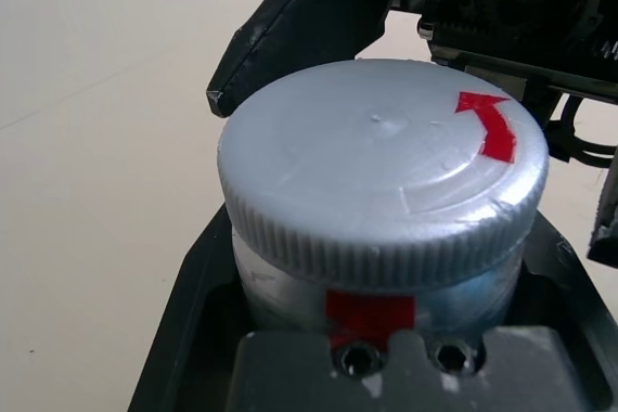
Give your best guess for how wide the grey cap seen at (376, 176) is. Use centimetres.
5.3 centimetres, roughly.
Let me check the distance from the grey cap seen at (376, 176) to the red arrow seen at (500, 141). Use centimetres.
2.3 centimetres or so.
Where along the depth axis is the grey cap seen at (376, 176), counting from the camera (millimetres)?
I'd say 67 millimetres.
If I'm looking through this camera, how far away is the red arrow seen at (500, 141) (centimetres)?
Around 7.3 centimetres.
